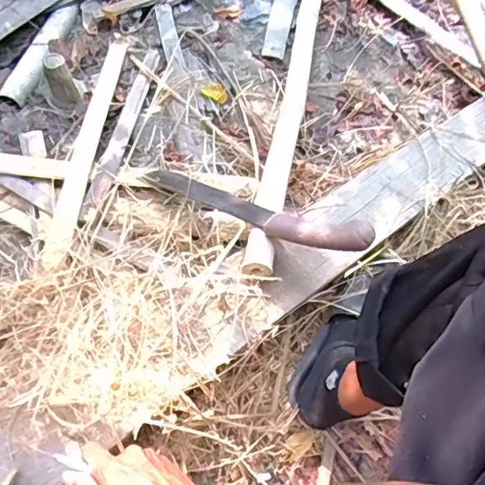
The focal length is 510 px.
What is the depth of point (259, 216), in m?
0.67
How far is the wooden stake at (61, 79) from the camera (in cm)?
88.6
